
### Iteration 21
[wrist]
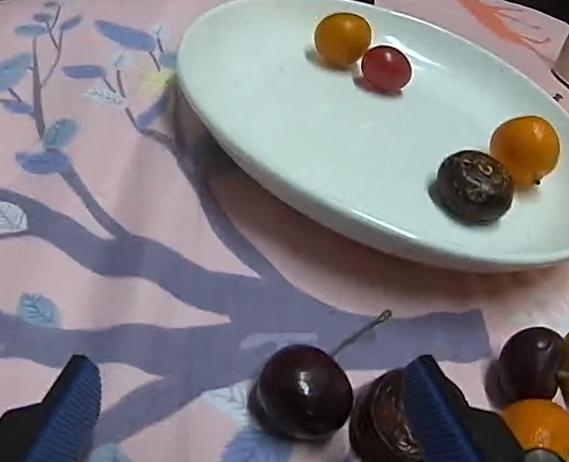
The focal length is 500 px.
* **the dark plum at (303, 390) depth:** 13.9 cm
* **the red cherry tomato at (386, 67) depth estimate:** 29.3 cm
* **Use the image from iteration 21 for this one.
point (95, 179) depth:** 20.7 cm

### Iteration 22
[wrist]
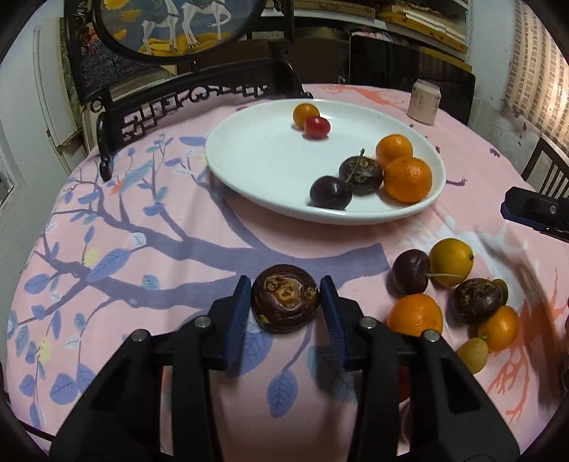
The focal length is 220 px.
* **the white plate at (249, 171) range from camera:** 21.2 cm
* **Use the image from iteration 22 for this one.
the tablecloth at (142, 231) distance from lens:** 16.9 cm

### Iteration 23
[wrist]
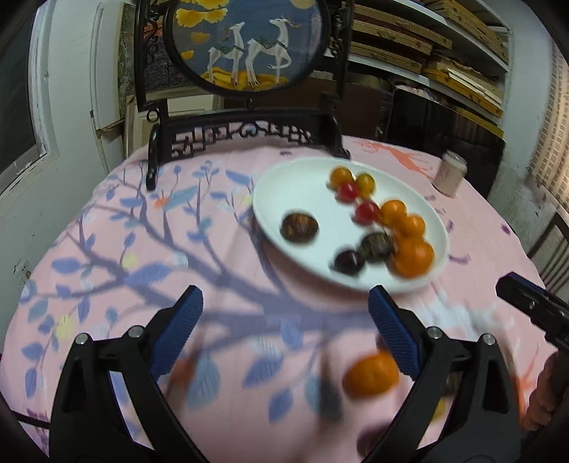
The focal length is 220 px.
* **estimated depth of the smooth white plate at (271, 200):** 26.9 cm
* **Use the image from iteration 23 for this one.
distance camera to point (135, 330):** 6.6 cm
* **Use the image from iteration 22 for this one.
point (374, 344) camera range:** 6.5 cm
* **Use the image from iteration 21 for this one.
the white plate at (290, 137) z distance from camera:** 25.3 cm
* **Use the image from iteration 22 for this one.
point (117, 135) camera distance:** 26.8 cm
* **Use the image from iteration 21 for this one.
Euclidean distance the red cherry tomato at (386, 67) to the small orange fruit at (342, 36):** 3.6 cm
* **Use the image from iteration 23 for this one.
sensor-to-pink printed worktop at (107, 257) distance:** 19.5 cm
